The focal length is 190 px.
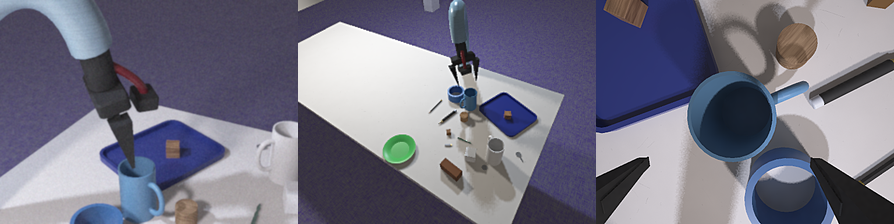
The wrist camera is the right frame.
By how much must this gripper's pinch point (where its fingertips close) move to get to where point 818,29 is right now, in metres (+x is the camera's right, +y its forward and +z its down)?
(0.097, 0.130, -0.126)

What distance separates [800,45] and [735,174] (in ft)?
0.570

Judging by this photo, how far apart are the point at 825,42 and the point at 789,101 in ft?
0.271

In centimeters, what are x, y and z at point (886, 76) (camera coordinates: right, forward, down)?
(16.7, 22.1, -4.2)

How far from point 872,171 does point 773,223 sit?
0.440 feet

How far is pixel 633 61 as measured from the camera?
0.254 meters

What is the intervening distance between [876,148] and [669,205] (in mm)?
277

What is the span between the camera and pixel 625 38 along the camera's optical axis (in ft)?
0.833

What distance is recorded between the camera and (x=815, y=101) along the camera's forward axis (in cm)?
21.8

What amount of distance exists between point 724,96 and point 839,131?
0.146 meters

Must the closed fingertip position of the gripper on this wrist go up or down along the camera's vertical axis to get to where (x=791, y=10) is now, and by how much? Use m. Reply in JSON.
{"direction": "up", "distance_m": 0.149}

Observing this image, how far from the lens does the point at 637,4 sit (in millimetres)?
230

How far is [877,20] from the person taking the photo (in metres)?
0.220

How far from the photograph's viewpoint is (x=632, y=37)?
0.829 feet

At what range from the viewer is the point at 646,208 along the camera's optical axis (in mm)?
264

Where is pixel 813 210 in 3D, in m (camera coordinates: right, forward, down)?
(0.079, 0.216, 0.113)

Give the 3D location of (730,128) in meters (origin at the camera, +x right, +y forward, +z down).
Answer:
(-0.018, 0.241, 0.021)

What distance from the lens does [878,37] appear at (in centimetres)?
22.0

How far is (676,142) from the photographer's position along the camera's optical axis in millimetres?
255

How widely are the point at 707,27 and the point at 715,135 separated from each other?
148 mm

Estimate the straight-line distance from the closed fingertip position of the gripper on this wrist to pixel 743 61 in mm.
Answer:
168
